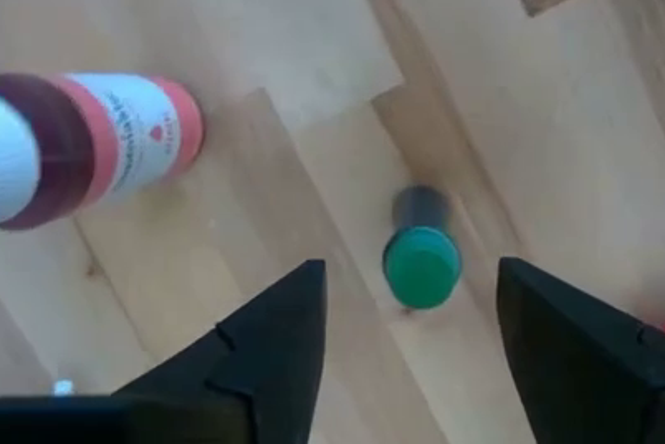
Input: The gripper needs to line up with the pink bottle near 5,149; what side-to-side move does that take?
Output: 8.0 cm to the left
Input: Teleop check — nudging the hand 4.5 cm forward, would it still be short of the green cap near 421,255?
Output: no
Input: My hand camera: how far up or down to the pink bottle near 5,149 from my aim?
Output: 2.9 cm up
